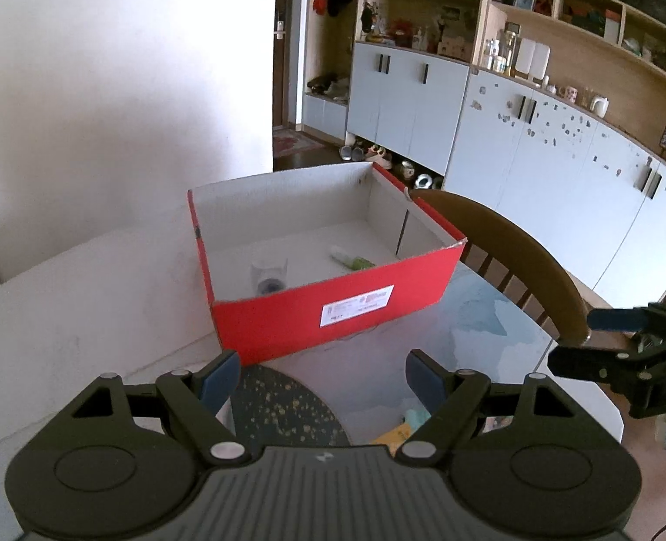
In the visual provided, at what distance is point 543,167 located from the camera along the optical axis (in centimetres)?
147.5

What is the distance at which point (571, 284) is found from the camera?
42.6 cm

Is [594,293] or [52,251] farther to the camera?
[594,293]

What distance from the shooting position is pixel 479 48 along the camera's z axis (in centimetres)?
145.8

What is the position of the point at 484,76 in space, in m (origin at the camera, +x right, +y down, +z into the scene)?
(0.889, -1.128, 1.497)

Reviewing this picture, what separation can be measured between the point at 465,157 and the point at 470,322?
5.885ft

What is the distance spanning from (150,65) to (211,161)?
18.67 inches

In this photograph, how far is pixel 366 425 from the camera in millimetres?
286

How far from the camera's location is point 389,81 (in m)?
2.012

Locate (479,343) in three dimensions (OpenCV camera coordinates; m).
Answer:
(0.183, 0.090, 0.369)

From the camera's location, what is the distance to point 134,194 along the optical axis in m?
1.023

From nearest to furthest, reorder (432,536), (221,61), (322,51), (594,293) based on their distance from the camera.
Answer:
(432,536) → (221,61) → (594,293) → (322,51)

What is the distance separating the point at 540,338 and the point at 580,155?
1532 millimetres

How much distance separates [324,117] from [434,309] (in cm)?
270.9

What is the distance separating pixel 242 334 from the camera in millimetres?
278

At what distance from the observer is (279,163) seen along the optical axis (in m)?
2.414

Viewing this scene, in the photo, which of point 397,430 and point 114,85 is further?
point 114,85

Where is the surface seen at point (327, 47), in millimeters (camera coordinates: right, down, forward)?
(-37, -2091, 2533)

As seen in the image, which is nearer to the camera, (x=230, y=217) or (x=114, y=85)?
(x=230, y=217)

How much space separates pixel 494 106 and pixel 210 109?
1521mm

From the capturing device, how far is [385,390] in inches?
12.44

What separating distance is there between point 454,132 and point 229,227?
6.126 ft

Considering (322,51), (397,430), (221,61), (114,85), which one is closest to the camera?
(397,430)
